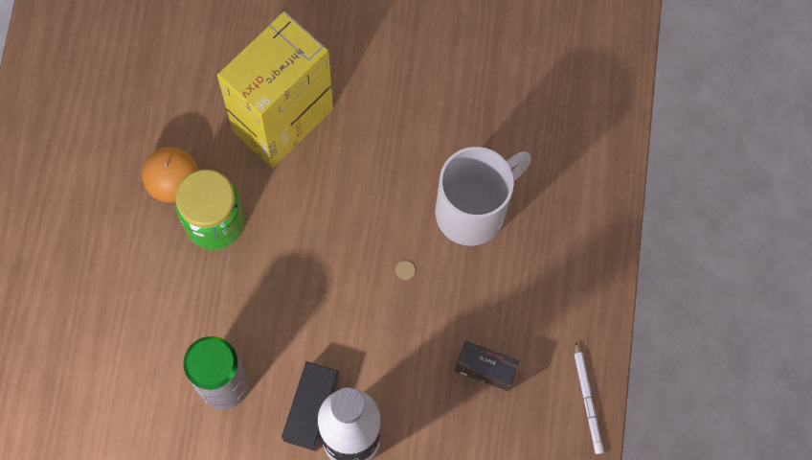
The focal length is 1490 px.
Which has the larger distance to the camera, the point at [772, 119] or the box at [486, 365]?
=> point at [772, 119]
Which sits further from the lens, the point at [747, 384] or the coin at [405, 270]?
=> point at [747, 384]
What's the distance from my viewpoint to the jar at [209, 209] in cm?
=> 153
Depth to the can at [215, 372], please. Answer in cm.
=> 145
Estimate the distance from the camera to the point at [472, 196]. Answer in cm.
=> 163
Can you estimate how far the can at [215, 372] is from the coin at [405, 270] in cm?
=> 27
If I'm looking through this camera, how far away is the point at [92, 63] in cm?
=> 167
